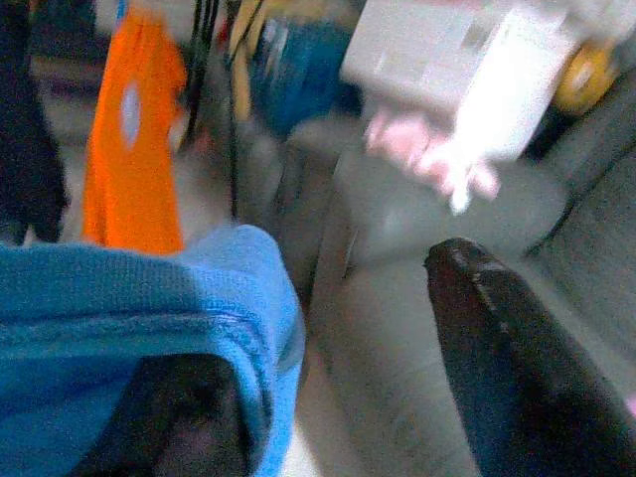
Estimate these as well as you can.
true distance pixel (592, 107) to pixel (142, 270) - 113.0 cm
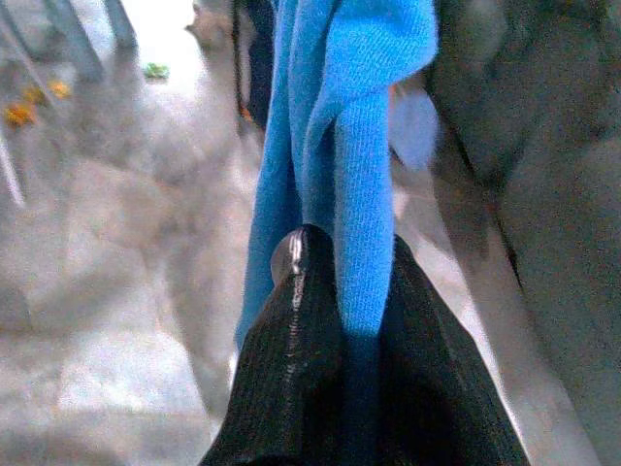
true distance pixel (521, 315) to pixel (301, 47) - 91.7 cm
